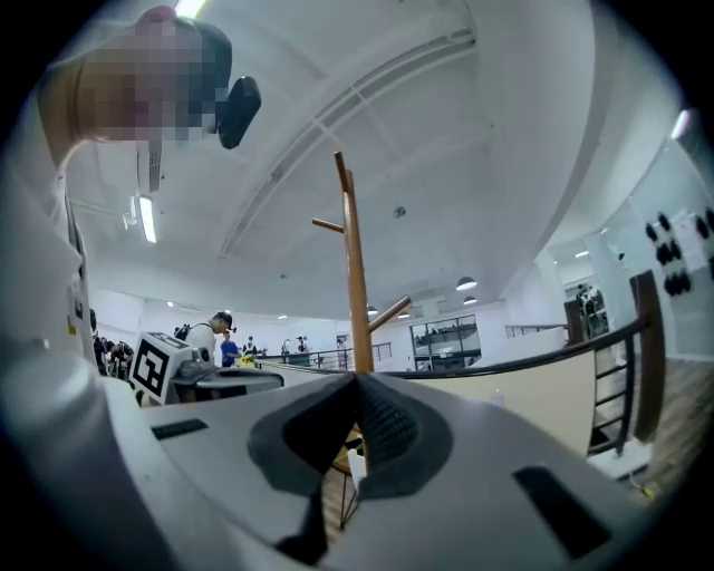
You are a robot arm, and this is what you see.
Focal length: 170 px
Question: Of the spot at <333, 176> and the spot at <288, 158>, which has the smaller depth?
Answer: The spot at <288, 158>

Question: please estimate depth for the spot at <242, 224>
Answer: 2.53 m

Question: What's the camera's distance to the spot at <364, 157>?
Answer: 2.02 m

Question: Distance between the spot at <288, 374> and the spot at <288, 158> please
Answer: 2.69 m

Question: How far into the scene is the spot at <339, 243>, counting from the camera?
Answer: 3.72 m

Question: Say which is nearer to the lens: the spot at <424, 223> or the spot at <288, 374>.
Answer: The spot at <288, 374>

